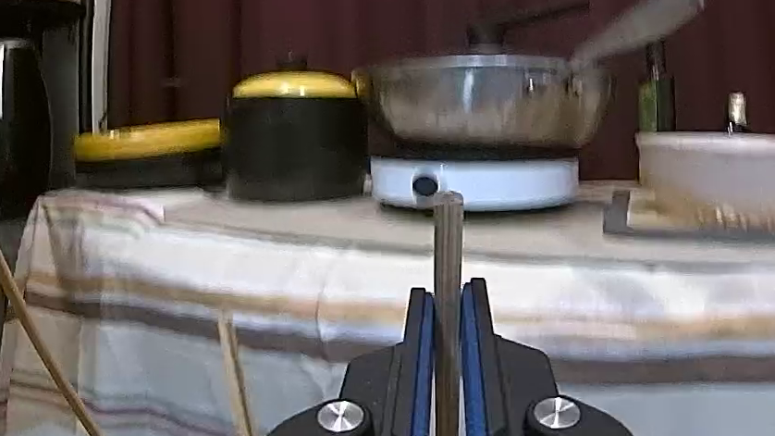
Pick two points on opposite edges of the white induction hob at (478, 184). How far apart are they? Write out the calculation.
Real size ≈ 23.4 cm
Edge pixels: (372, 184), (577, 184)
Size in the image = 577 - 372 = 205 px
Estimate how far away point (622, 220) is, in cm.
54.1
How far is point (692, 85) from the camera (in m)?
0.868
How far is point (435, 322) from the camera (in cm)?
11.6
